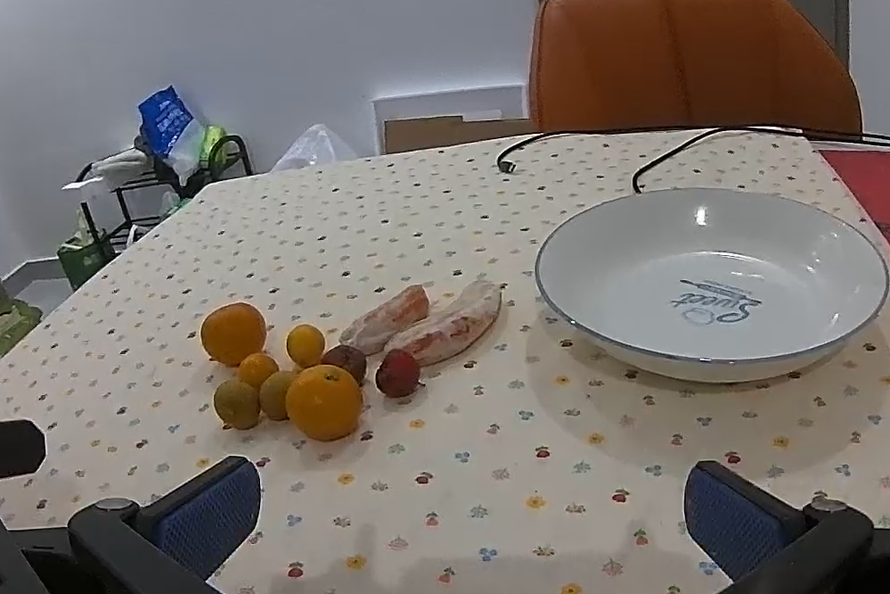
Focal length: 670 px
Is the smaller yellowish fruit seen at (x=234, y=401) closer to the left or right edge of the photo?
Left.
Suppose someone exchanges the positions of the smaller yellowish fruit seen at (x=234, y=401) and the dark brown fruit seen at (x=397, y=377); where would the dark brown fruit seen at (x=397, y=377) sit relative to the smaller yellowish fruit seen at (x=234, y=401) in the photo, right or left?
Left.
